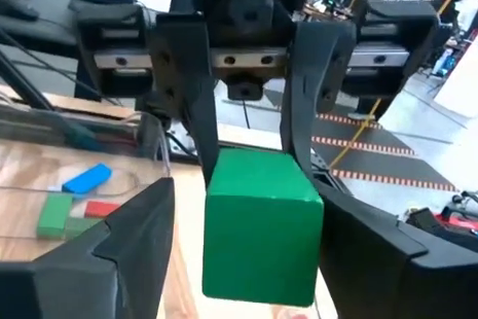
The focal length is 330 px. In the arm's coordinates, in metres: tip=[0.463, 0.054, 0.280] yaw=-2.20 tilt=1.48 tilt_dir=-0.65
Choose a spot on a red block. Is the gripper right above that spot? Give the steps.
Red block: at (99, 209)
Spot straight below the gripper: (243, 191)
Gap right in the picture ≈ -0.097 m
Gap up in the picture ≈ 0.266 m (measured in the arm's xy plane; from this camera angle, the point appears below the landing spot)
Picture right, in the arm's axes = (cos(yaw), sin(yaw)) = (cos(-2.20), sin(-2.20)) = (-0.589, -0.808)
Picture up, in the arm's axes = (-sin(yaw), cos(yaw)) = (0.808, -0.589)
Move = gap right · picture right + gap up · picture up = -0.097 · (-0.589, -0.808) + 0.266 · (0.808, -0.589) = (0.272, -0.078) m
New position = tip + move = (0.463, 0.054) + (0.272, -0.078) = (0.735, -0.024) m
Distance to move = √(0.272² + (-0.078)²) = 0.283 m
Lined up (within 0.02 m)? 0.283 ≥ 0.02, so no
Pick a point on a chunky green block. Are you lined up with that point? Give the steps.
Chunky green block: at (263, 202)
Spot straight below the gripper: (243, 191)
Gap right in the picture ≈ -0.001 m
Gap up in the picture ≈ -0.022 m
Picture right, in the arm's axes = (cos(yaw), sin(yaw)) = (cos(-2.20), sin(-2.20)) = (-0.589, -0.808)
Picture up, in the arm's axes = (-sin(yaw), cos(yaw)) = (0.808, -0.589)
Move = gap right · picture right + gap up · picture up = -0.001 · (-0.589, -0.808) + (-0.022) · (0.808, -0.589) = (-0.017, 0.014) m
New position = tip + move = (0.463, 0.054) + (-0.017, 0.014) = (0.446, 0.068) m
Distance to move = √((-0.017)² + 0.014²) = 0.022 m
Lined up (within 0.02 m)? 0.022 ≥ 0.02, so no
